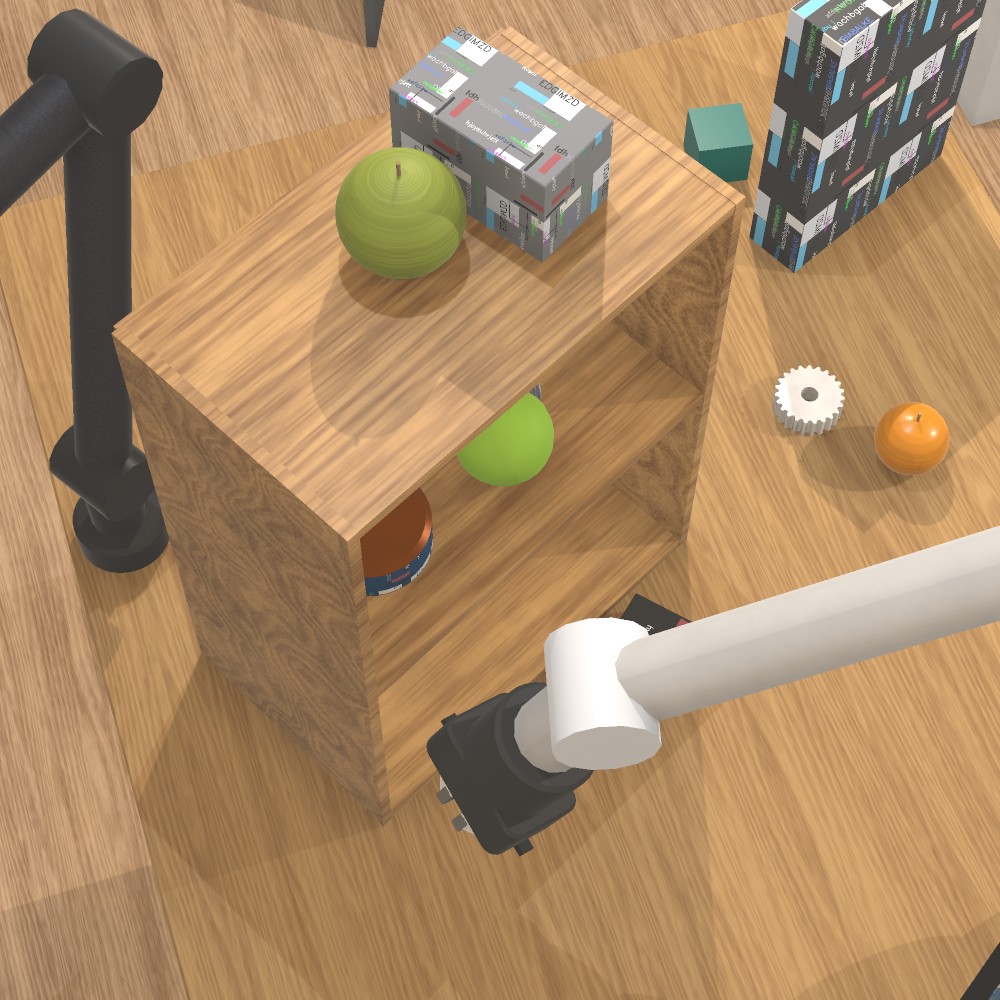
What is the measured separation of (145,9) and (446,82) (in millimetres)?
1874

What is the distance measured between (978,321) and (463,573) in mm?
610

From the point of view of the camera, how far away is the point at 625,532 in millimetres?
1618

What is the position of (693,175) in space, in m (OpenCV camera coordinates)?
(0.120, -0.202, 1.258)

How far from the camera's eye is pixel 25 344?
1718 millimetres

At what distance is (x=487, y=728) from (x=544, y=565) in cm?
37.6

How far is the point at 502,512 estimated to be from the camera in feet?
4.53

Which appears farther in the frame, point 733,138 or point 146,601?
point 733,138

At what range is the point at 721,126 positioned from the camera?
177.9cm

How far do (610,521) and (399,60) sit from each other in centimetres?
145.2

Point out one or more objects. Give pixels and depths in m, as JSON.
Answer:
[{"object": "gear", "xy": [803, 409], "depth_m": 1.665}, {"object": "cube", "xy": [720, 140], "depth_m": 1.771}]

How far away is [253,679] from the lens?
1500 millimetres

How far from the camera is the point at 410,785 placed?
150.8 centimetres

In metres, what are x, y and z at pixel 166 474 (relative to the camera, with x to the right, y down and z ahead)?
(-0.216, -0.016, 1.308)

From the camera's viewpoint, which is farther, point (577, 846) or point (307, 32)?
point (307, 32)

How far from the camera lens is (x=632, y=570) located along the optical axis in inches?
63.00

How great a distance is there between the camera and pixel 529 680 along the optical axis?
155.2 centimetres

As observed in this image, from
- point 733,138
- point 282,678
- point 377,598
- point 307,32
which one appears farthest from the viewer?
point 307,32
